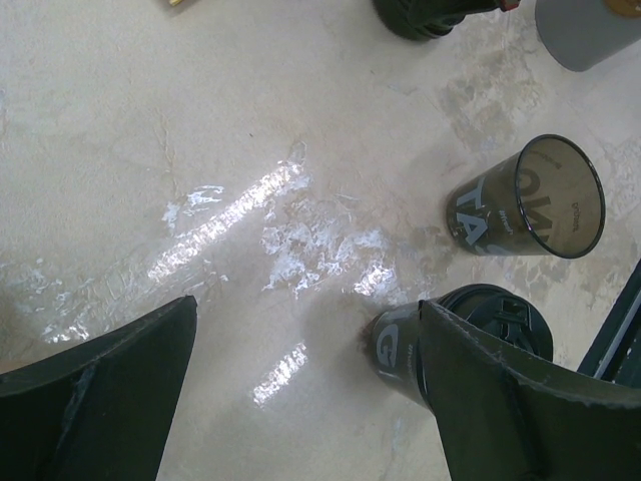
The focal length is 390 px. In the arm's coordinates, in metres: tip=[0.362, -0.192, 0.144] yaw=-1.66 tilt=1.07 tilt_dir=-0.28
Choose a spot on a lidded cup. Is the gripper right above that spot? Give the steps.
Lidded cup: at (491, 309)
Spot straight below the gripper: (249, 314)
Error right in the image ≈ 0.114 m
Error up in the image ≈ 0.002 m
Image right, in the arm's axes = (cos(yaw), sin(yaw)) = (cos(-1.66), sin(-1.66)) = (-0.089, -0.996)
Image up, in the arm's axes = (-sin(yaw), cos(yaw)) = (0.996, -0.089)
Move = error right * image right + error up * image up = 0.114 * (-0.089, -0.996) + 0.002 * (0.996, -0.089) = (-0.008, -0.114) m
Target = tip + move = (0.362, -0.192) + (-0.008, -0.114) = (0.354, -0.306) m
Distance to move = sqrt((-0.008)^2 + (-0.114)^2) = 0.114 m
Lined up (within 0.02 m)? 0.114 >= 0.02, so no
